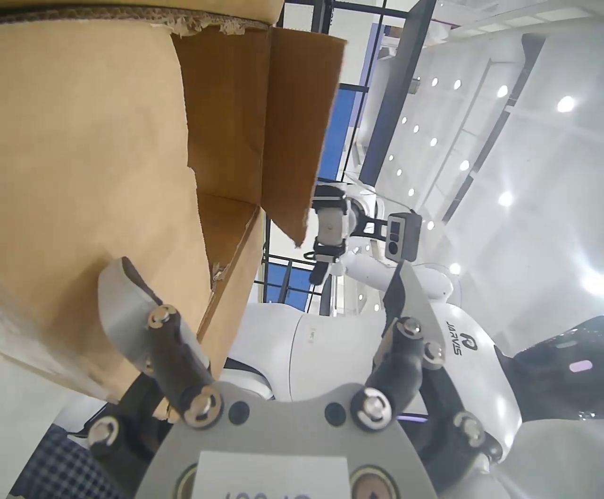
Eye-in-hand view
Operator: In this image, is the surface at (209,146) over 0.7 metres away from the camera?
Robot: No.
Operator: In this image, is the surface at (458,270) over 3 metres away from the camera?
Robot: Yes.
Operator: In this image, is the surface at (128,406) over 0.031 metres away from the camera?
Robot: Yes.
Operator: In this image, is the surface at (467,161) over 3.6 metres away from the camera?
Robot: Yes.
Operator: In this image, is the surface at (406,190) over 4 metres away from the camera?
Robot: Yes.
